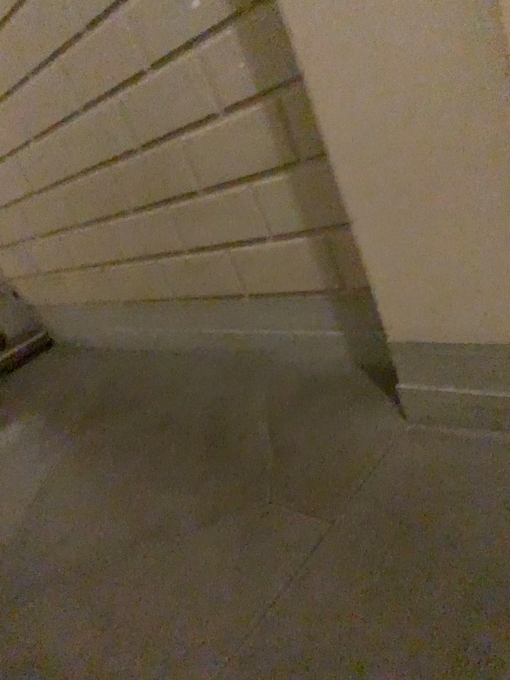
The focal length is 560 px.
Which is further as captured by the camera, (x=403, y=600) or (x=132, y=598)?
(x=132, y=598)

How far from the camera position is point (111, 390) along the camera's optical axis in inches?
138

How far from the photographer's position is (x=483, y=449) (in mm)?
1756

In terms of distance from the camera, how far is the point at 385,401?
2.23 meters

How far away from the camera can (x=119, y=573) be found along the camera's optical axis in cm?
191

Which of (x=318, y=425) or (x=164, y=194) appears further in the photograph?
(x=164, y=194)

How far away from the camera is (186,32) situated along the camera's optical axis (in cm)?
219

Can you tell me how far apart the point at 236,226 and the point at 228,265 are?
0.26 meters

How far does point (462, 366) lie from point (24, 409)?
303cm

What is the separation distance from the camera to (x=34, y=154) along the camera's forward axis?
3.45 meters

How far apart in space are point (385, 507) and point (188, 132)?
1.75 metres

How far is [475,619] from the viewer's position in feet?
4.22

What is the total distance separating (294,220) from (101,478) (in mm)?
1438

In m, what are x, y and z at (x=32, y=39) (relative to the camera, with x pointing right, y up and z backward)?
(-1.12, 1.49, -2.86)

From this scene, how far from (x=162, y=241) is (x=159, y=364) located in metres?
0.86

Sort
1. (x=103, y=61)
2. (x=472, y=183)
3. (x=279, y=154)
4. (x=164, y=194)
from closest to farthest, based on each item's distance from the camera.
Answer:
(x=472, y=183)
(x=279, y=154)
(x=103, y=61)
(x=164, y=194)

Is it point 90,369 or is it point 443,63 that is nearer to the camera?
point 443,63

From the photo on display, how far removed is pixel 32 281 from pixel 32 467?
198 cm

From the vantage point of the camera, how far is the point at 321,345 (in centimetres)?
264

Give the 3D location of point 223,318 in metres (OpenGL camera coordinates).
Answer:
(-0.17, 0.08, -3.08)

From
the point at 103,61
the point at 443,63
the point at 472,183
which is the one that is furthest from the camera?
the point at 103,61

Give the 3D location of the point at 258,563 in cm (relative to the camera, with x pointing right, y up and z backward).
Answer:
(1, -70, -171)

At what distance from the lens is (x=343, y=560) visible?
5.21 feet
